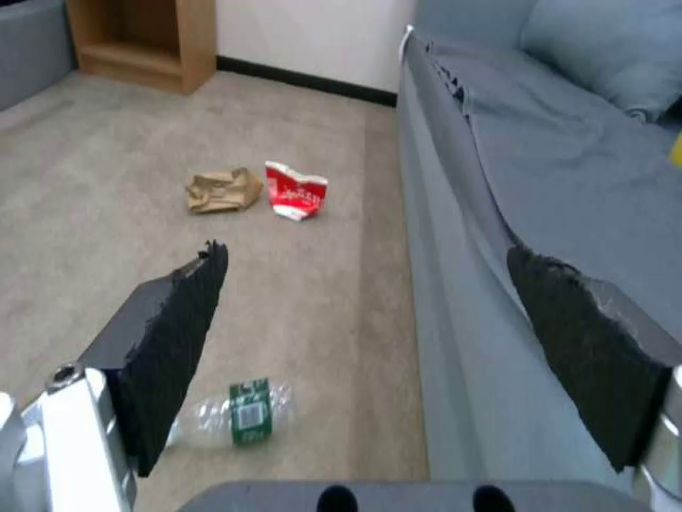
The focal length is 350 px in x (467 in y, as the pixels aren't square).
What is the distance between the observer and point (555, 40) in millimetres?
1007

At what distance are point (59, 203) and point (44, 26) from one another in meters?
0.671

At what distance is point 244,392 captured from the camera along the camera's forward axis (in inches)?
18.90

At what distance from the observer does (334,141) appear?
1.239m

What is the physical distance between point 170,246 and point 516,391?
2.302ft

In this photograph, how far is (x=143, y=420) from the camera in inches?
2.92

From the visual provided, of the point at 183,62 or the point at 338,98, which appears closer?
the point at 183,62

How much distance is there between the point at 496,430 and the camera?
0.279 meters

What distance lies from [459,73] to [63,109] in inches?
46.23

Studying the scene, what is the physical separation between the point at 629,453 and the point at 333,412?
1.664ft

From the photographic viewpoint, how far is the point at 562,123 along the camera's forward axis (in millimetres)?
610

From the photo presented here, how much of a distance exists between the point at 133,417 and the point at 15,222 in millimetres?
909

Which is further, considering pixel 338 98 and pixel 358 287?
pixel 338 98

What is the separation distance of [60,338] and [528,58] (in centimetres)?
126.5

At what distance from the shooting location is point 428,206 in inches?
23.14

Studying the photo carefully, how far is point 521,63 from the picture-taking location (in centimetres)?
96.0

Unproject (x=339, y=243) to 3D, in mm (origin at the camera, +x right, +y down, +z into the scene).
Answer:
(-8, -24, 851)

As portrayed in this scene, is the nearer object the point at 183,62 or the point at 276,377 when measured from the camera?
the point at 276,377

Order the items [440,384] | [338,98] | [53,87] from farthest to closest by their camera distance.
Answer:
1. [338,98]
2. [53,87]
3. [440,384]

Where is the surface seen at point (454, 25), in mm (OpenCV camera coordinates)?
(419, -649, 1283)

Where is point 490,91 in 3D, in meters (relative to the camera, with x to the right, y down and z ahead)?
(0.286, -0.239, 0.663)

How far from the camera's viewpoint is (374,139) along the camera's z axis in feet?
4.324

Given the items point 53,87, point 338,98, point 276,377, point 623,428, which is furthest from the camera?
point 338,98
